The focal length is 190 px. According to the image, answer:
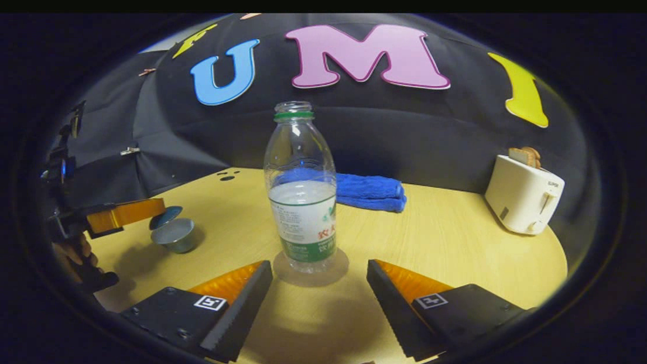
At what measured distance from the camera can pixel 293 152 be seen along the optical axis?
0.551 feet

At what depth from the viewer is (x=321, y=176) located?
177 millimetres

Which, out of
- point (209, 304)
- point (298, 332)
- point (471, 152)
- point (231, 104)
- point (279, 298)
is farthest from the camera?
point (231, 104)

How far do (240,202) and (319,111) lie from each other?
0.368 m

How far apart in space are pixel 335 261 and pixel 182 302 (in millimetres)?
199

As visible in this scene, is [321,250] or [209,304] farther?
[321,250]

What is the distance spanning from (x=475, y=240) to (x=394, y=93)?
432 mm

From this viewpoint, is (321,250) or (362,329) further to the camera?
(321,250)

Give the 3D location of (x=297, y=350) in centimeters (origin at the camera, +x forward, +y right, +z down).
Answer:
(10.2, -2.0, 16.3)

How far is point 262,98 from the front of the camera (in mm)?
570

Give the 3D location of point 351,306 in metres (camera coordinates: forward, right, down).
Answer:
(0.156, 0.031, 0.142)

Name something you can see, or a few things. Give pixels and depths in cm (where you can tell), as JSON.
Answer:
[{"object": "table", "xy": [458, 233]}, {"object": "cup", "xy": [175, 234]}, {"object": "bottle", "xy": [302, 186], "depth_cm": 17.2}, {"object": "coaster", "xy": [314, 279]}]

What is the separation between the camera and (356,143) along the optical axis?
1.841ft

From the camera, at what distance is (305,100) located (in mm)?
538

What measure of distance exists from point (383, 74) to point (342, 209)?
41.5cm

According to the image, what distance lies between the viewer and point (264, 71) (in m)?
0.511

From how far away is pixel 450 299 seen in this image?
0.211 feet

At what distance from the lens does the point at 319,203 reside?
179 mm
